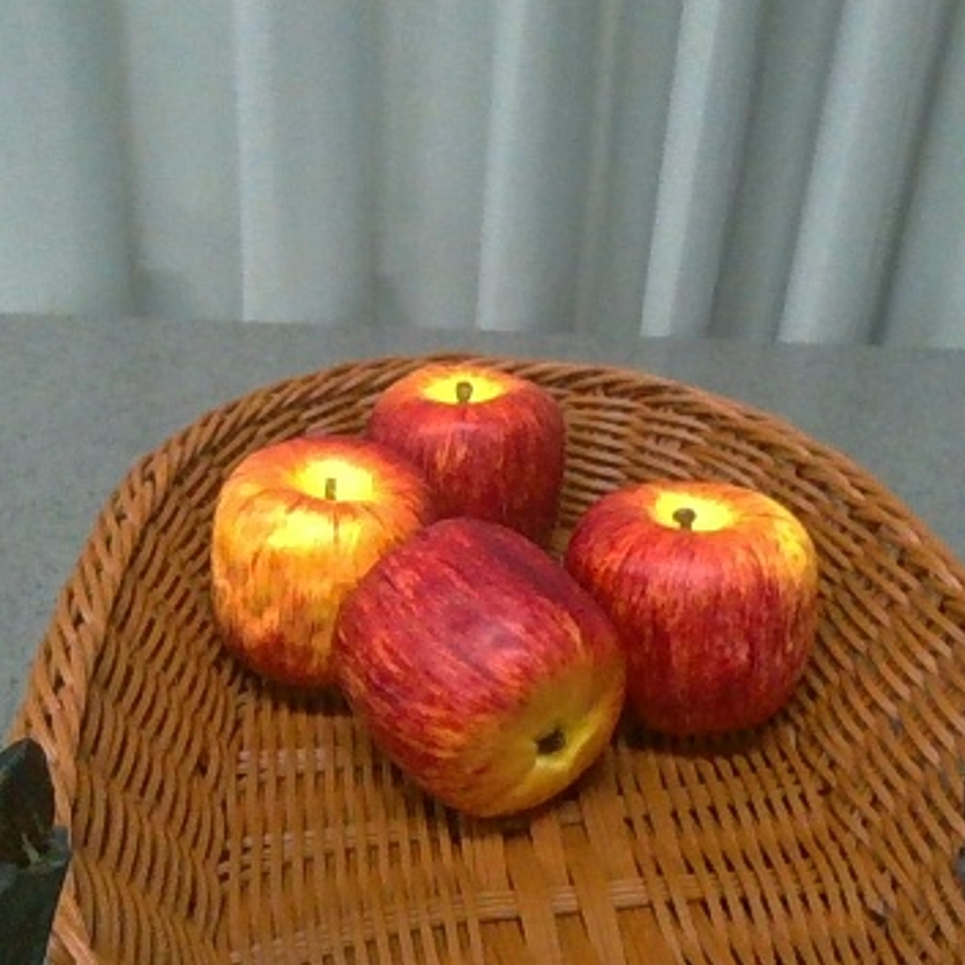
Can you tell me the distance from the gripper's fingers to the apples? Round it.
6 in
